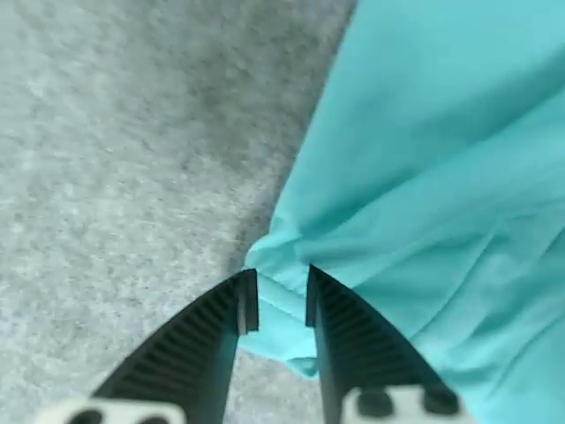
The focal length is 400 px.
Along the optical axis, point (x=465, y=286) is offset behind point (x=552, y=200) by 2.3 cm.
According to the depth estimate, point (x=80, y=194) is 17.8 cm from the camera.
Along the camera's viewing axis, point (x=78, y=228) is 18.3 cm out.
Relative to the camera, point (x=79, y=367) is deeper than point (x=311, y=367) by 4.3 cm.
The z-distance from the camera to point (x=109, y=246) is 18.4 cm.
